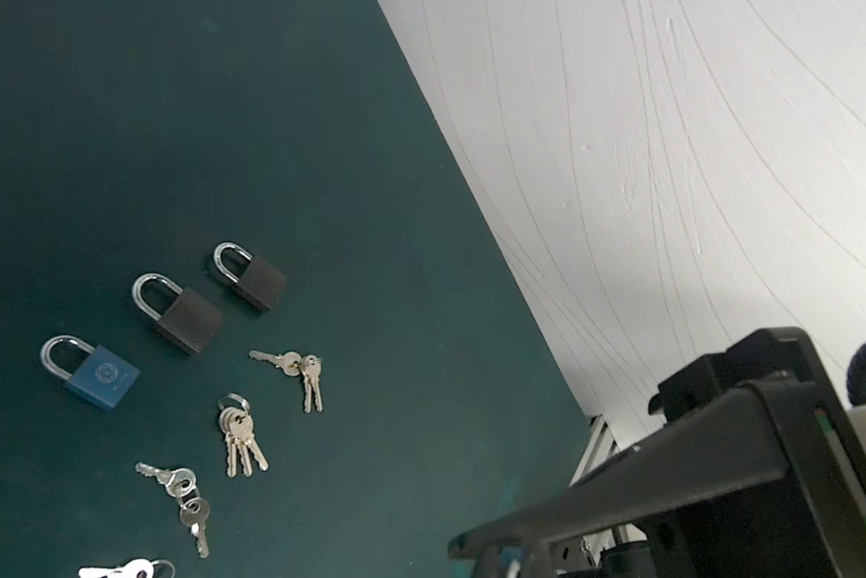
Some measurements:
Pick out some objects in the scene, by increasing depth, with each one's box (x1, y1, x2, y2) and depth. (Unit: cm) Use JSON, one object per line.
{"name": "blue padlock", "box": [40, 335, 139, 410], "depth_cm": 26.6}
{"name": "silver key", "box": [136, 463, 196, 500], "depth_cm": 28.2}
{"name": "silver key", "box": [179, 496, 210, 558], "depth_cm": 28.3}
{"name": "black padlock", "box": [132, 273, 223, 355], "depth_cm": 31.4}
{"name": "black padlock", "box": [212, 241, 286, 312], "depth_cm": 36.3}
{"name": "silver key", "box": [300, 354, 323, 413], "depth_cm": 37.9}

